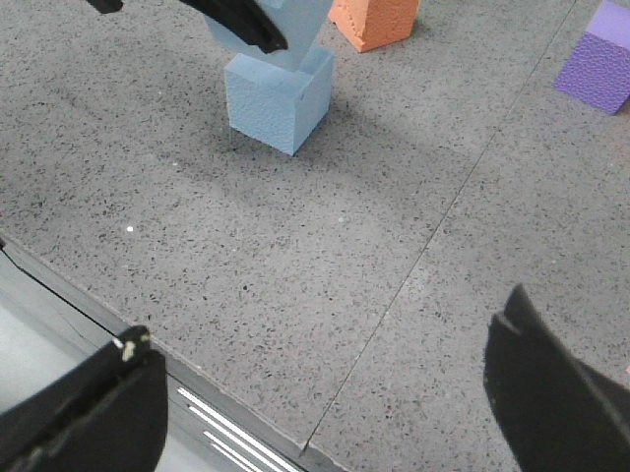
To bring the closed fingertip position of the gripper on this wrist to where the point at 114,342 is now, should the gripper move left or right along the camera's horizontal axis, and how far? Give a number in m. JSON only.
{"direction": "left", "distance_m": 0.045}

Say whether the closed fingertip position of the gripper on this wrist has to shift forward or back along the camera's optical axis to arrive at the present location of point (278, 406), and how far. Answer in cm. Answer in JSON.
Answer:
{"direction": "forward", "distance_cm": 16.3}

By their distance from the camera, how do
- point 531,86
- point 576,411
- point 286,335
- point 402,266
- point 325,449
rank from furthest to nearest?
point 531,86 → point 402,266 → point 286,335 → point 325,449 → point 576,411

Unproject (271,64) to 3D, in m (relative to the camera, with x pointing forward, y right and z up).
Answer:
(0.325, -0.027, 0.107)

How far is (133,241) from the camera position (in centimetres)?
33.2

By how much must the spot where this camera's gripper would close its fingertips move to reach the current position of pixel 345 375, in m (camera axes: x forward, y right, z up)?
(0.176, 0.017, -0.059)

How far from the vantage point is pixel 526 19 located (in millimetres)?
510

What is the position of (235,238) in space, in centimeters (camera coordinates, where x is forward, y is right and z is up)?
(33.9, -5.3, -1.0)

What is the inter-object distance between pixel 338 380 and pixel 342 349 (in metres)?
0.02

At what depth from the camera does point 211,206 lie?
352 mm

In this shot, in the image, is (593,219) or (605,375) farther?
(593,219)

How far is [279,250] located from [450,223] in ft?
0.42

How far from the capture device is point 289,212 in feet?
1.16

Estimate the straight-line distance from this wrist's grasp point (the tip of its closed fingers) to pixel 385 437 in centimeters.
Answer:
18.5

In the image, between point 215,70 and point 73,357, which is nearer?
point 215,70

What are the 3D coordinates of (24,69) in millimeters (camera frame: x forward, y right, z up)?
(415, -244, 132)

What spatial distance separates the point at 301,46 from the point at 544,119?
0.802ft

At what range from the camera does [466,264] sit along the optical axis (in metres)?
0.34

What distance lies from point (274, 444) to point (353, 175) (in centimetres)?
19.9

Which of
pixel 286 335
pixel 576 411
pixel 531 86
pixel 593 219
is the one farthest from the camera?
pixel 531 86

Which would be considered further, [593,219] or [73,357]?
[73,357]

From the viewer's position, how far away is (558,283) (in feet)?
1.11

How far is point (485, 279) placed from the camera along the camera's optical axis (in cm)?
33.5

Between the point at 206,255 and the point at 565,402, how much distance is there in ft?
0.90

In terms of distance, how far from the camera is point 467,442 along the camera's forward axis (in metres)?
0.28

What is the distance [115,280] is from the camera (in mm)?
315

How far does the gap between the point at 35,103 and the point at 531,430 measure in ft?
1.39
